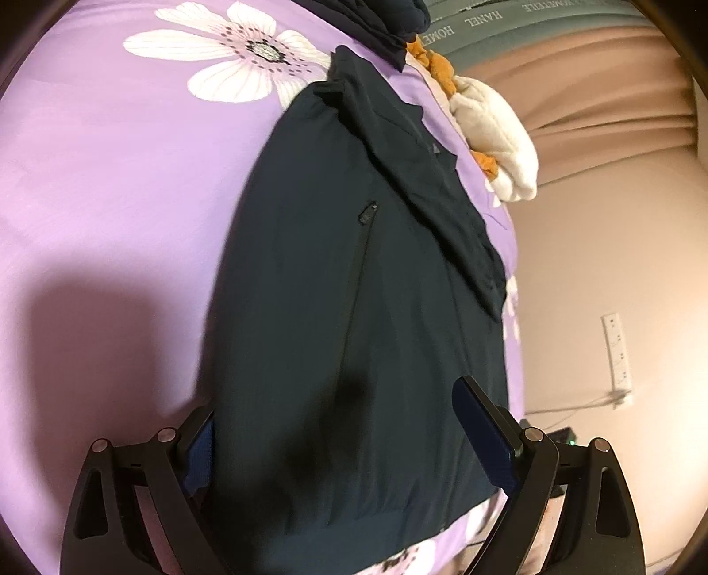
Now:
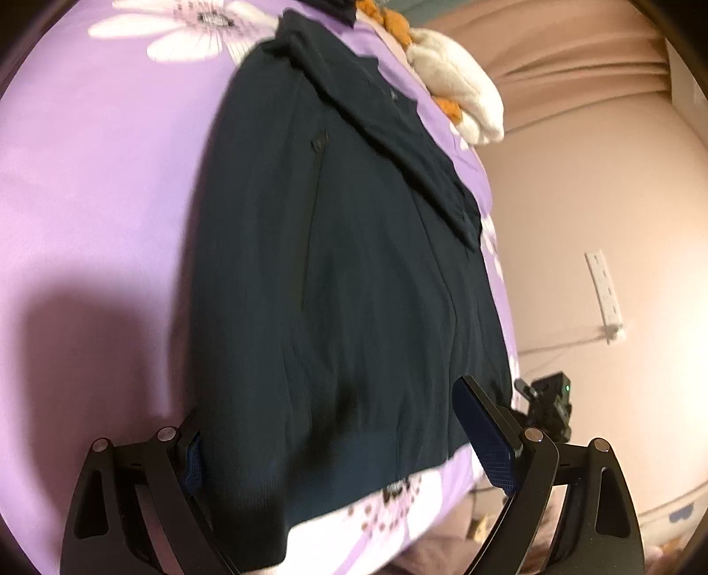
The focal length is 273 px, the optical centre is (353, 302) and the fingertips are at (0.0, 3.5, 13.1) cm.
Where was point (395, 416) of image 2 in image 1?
[406, 498]
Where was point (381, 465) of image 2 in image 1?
[386, 538]
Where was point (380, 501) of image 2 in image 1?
[380, 570]
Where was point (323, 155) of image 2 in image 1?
[370, 233]
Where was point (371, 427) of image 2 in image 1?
[385, 508]
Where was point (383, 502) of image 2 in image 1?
[382, 570]
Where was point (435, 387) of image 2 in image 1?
[444, 467]
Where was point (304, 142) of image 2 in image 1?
[350, 210]
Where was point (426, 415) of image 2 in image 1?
[432, 496]
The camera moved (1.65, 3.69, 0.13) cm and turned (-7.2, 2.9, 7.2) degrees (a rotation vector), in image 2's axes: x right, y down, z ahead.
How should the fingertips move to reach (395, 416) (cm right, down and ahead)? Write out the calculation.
Match in image 1: (406, 498)
Lens distortion: too large to triangulate
Depth by eye ~ 17.0 cm
Right of the camera ~ 2.9 cm
Down from the camera ~ 7.6 cm
From the fingertips = (right, down, depth) - fingertips = (2.9, 7.6, 17.0) - (0.0, 3.5, 13.1) = (2.9, 4.1, 3.9) cm
Would the fingertips close on that exact spot? no
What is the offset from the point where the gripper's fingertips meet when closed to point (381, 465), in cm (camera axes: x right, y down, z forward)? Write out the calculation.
Match in image 1: (386, 538)
Lens distortion: too large to triangulate
Depth by eye ~ 15.2 cm
Right of the camera ~ 1.8 cm
Down from the camera ~ 10.4 cm
From the fingertips = (right, down, depth) - fingertips = (1.8, 10.4, 15.2) - (0.0, 3.5, 13.1) = (1.8, 6.9, 2.1) cm
Would the fingertips close on that exact spot? no
